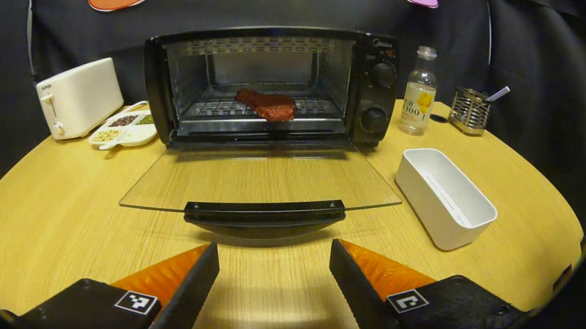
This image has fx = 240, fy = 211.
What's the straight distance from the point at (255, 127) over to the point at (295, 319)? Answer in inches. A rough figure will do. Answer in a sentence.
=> The segment joining the point at (255, 127) and the point at (295, 319) has a length of 10 inches.
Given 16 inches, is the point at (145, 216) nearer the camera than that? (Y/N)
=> Y
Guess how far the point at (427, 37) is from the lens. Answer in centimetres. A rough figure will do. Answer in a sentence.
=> The point at (427, 37) has a depth from the camera of 56 centimetres.
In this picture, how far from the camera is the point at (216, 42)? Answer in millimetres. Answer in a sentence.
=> The estimated depth of the point at (216, 42) from the camera is 233 millimetres.
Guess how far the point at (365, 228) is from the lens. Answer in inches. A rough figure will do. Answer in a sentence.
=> Along the camera's viewing axis, the point at (365, 228) is 9 inches out.
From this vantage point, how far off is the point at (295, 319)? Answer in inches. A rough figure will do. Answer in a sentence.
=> From the viewpoint of this photo, the point at (295, 319) is 5 inches away.
